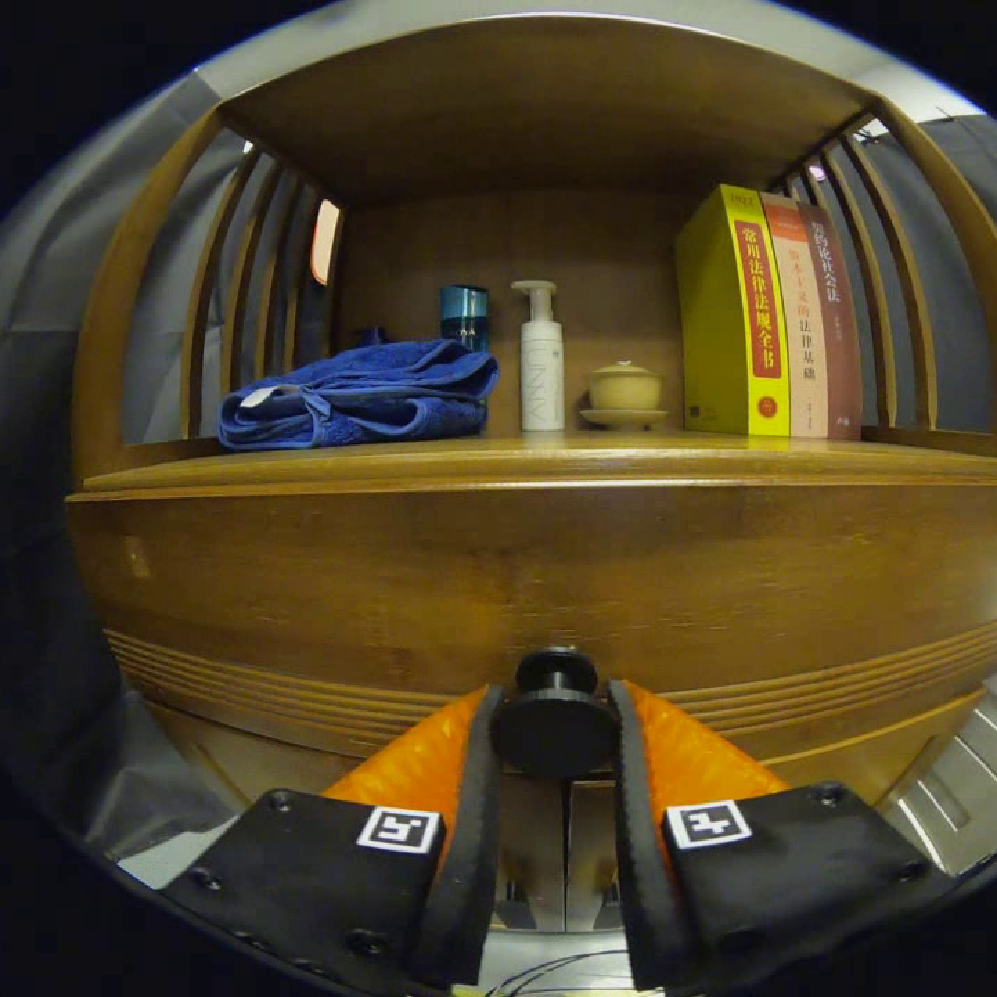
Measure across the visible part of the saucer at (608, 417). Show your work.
Actual size ≈ 7.5 cm
Edge pixels: (586, 418), (662, 418)
Size in pixels = 662 - 586 = 76 px
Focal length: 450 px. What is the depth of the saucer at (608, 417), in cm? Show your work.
Distance from the camera = focal length * actual size / size in pixels = 450 * 7.5 / 76 = 44.4 cm
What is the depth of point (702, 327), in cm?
40.7
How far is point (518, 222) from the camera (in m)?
0.45
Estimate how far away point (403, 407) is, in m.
0.24
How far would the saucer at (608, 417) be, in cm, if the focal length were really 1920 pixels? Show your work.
Distance from the camera = focal length * actual size / size in pixels = 1920 * 7.5 / 76 = 189.5 cm
